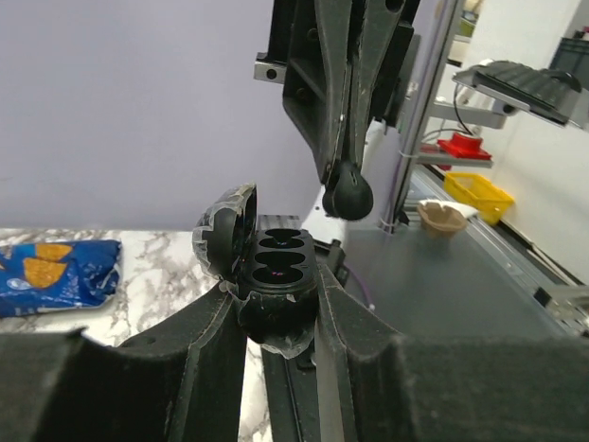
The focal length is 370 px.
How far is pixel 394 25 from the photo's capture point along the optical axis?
15.7 cm

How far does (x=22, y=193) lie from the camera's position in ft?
2.30

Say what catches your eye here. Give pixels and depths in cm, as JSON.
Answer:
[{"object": "black charging case", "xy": [277, 270], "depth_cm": 12.1}]

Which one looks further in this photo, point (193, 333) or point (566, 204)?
point (566, 204)

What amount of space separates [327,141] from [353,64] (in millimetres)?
36

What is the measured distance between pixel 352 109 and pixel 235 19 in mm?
552

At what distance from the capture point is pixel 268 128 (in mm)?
719

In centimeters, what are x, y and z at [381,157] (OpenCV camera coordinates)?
(18.5, -13.5, 79.1)

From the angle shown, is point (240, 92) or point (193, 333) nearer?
point (193, 333)

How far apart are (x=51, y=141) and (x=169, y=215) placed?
0.24 m

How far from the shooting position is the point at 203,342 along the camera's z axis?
74 mm

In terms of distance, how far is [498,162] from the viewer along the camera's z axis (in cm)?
268.5

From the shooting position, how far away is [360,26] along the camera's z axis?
0.16 metres

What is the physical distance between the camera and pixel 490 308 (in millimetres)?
670

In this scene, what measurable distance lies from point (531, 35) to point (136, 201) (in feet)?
8.54

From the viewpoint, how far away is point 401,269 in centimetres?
73.8

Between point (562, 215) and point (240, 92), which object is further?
point (562, 215)

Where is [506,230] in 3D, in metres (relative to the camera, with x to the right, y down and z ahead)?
(1.508, 0.068, 2.612)
